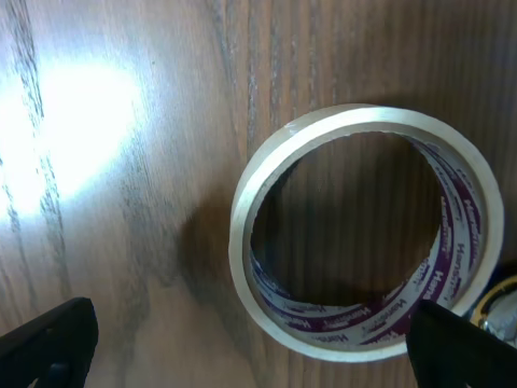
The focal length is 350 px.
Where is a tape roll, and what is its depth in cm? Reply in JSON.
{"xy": [355, 333], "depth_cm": 13.2}
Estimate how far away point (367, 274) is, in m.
0.144
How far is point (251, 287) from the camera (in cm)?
11.7
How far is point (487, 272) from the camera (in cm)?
11.8
